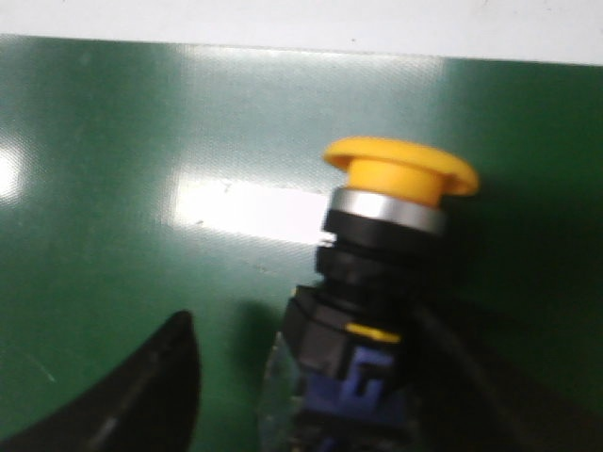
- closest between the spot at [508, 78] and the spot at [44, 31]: the spot at [508, 78]
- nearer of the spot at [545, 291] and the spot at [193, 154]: the spot at [545, 291]
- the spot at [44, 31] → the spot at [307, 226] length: 0.125m
